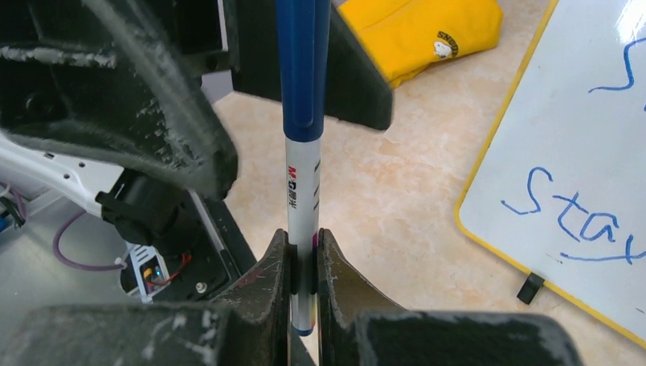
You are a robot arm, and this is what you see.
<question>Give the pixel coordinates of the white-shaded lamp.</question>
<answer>This photo doesn't show any white-shaded lamp.</answer>
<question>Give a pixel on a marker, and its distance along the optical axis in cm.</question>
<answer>(302, 194), 10.7 centimetres</answer>
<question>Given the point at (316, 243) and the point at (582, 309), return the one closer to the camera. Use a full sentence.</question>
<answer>Comparing the point at (316, 243) with the point at (582, 309), the nearer to the camera is the point at (316, 243).</answer>
